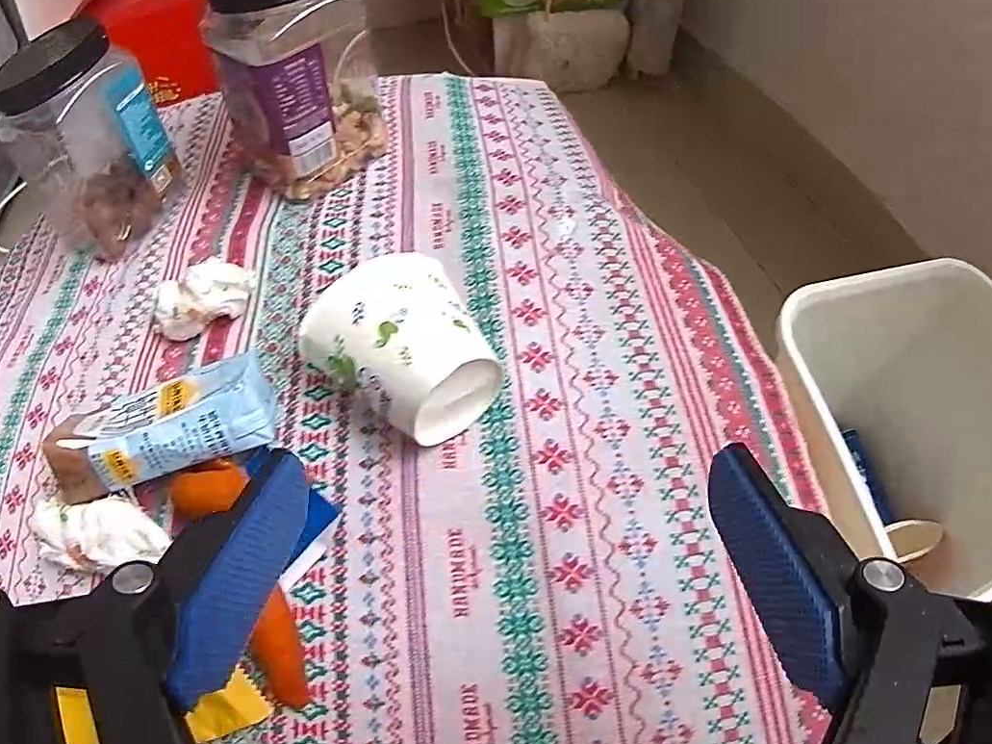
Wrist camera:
Question: How wide is the paper cup, for grasping purposes?
Answer: roughly 9.7 centimeters

